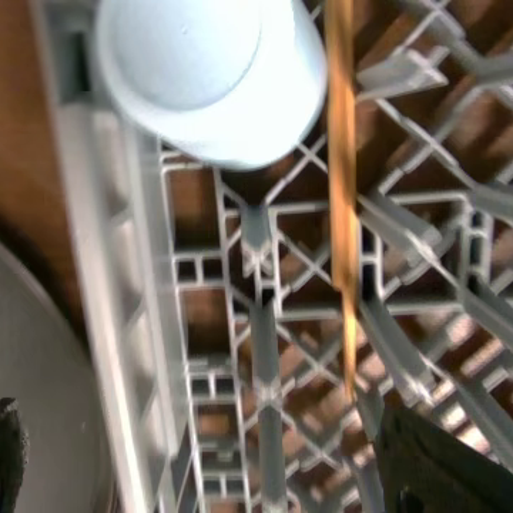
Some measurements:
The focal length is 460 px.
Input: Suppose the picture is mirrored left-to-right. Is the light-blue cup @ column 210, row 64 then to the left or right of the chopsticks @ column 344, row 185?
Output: right
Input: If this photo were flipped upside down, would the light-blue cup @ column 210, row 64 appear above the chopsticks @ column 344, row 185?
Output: no
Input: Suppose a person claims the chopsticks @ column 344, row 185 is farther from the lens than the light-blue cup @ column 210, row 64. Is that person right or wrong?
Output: right
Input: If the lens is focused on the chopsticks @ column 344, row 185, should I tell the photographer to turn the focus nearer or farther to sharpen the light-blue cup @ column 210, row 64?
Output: nearer
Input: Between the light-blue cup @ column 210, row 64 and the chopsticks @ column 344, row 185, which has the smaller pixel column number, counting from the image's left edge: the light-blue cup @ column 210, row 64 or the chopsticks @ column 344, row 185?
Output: the light-blue cup
